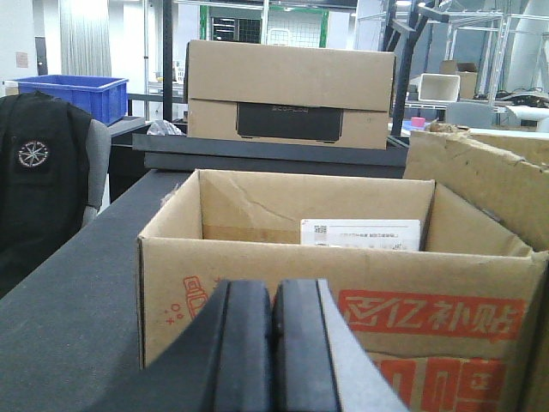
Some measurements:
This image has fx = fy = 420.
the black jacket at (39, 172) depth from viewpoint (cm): 111
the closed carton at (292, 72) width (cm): 21
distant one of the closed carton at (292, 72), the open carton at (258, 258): closed carton
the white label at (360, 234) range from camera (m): 0.35
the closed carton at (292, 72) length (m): 0.48
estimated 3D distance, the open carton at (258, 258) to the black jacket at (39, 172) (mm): 1057
